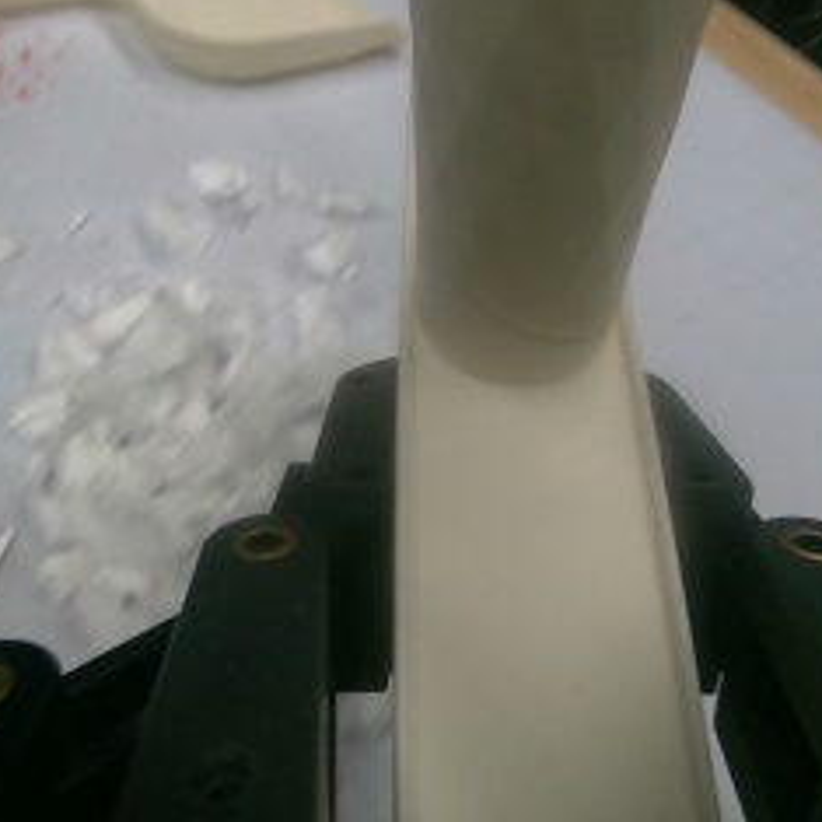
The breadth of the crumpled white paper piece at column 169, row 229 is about 2.5 centimetres.
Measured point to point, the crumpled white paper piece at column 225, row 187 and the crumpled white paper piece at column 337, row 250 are 4.7 centimetres apart.
